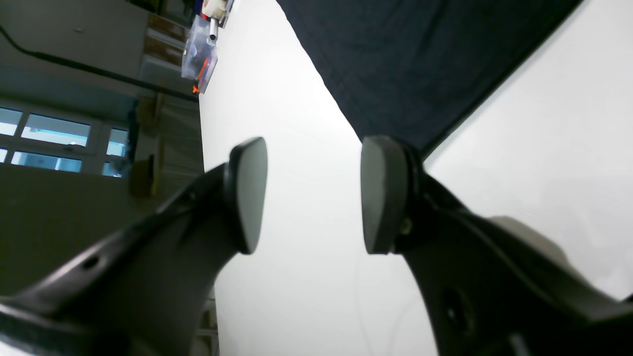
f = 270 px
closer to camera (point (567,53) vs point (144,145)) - Point (567,53).
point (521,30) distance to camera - 16.3 cm.
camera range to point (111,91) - 244.8 cm.
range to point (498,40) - 17.4 cm.
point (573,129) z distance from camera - 14.0 cm.
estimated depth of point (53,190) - 176.0 cm.
